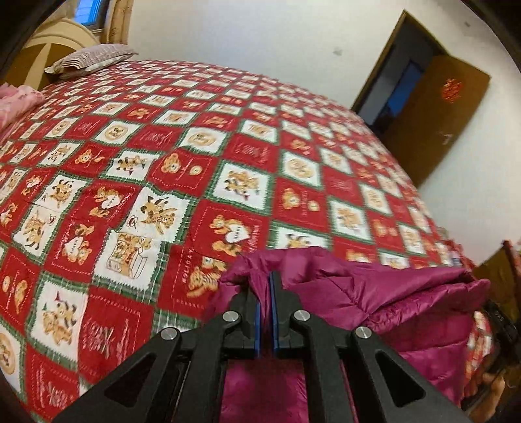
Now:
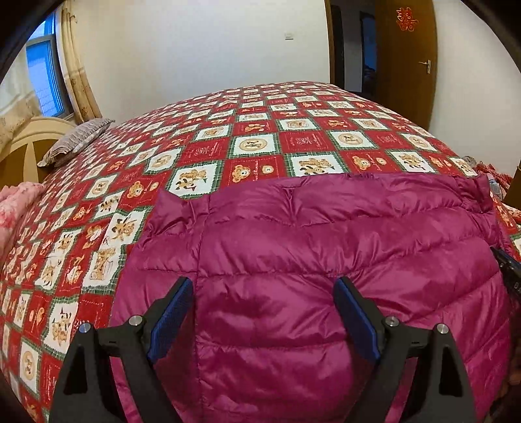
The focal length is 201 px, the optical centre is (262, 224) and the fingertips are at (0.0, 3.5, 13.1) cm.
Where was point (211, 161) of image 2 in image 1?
[262, 170]
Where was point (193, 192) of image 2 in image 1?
[246, 203]
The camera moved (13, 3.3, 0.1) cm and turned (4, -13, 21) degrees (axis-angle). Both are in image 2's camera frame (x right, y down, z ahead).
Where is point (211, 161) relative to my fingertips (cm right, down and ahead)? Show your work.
Same point in image 1: (262, 170)
Lens distortion: small
Without the rotation = (262, 170) rotated by (-4, 13, -21) degrees = (290, 179)
Shift in x = 290 - 211 = 79 px
Pixels from centre = 290 - 262 = 28 px
Depth = (focal length · move right - pixels from centre · move ahead) / shift = (201 · 13 - 28 · 0.1) / 79 = (2613 - 2.8) / 79 = 2610.2 / 79 = 33.0 cm
Right of the camera ≈ -9.0 cm
Down from the camera ≈ -11.0 cm
Offset = (right, down, depth) - fingertips = (-9.0, -11.0, 33.0) - (0.0, 3.5, 13.1) = (-9.0, -14.5, 19.9) cm
Between the fingers? no
